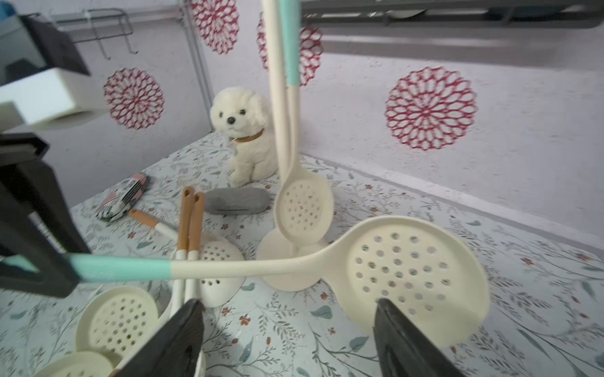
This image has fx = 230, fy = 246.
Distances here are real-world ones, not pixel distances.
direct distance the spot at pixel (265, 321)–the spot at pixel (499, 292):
14.6 in.
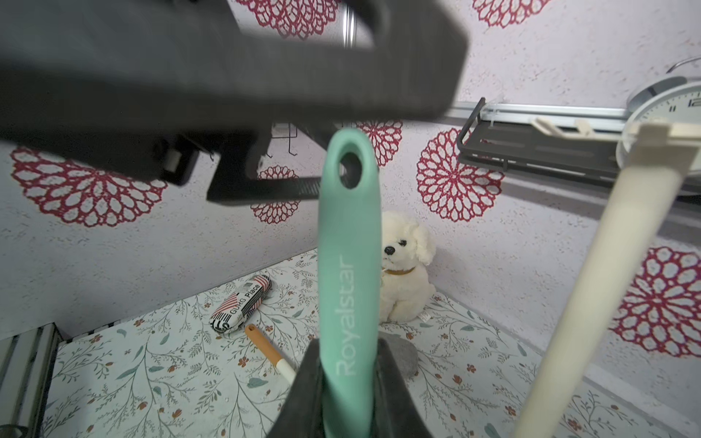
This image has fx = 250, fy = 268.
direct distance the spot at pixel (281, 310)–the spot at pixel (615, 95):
27.4 in.
